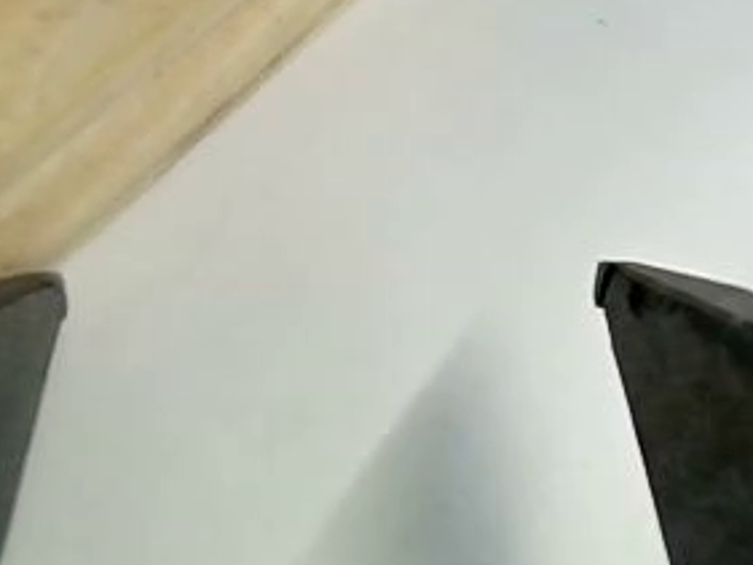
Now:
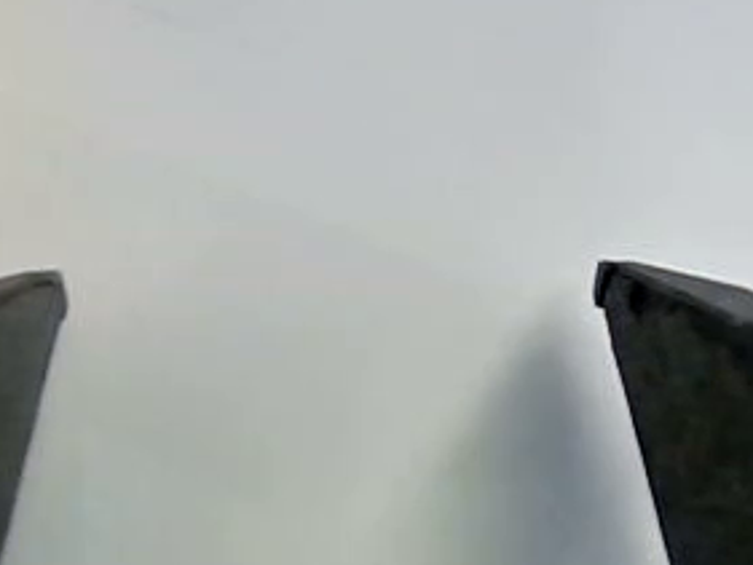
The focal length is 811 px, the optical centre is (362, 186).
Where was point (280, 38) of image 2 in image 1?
out of view
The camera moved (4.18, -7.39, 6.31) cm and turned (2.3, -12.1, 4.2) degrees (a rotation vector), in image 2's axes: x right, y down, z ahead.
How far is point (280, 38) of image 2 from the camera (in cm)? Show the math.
In image 1: out of view, so can't triangulate
Estimated depth ≈ 14.3 cm
